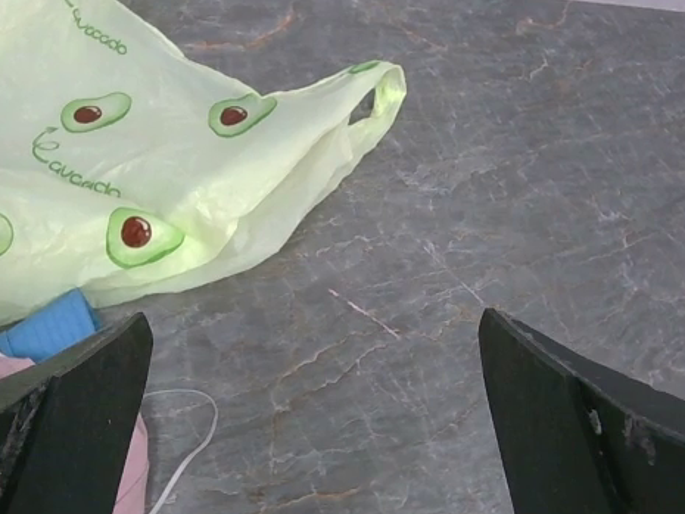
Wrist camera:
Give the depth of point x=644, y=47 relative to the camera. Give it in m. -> 0.685m.
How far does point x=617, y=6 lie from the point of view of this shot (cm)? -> 71.0cm.
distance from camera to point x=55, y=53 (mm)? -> 478mm.
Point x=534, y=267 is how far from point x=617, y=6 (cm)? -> 40.8cm.
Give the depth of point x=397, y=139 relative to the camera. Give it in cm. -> 54.2cm.
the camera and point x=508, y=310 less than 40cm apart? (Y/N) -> N.
